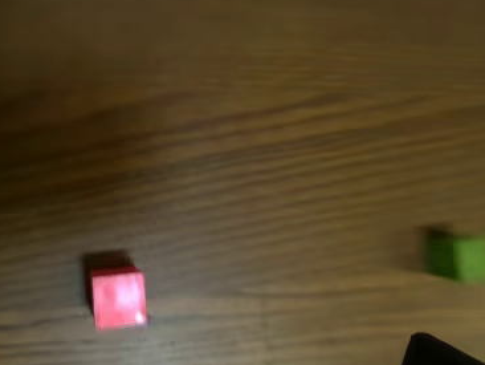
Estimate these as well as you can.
Q1. Suppose the robot picks up the green cube at x=459, y=259, then the red cube at x=117, y=284. Which way does its hand move between the picks, right or left?
A1. Left

Q2. Seen from the camera, does reaching the green cube at x=459, y=259 from its right put the hand between the red cube at x=117, y=284 and the green cube at x=459, y=259?
A2. No

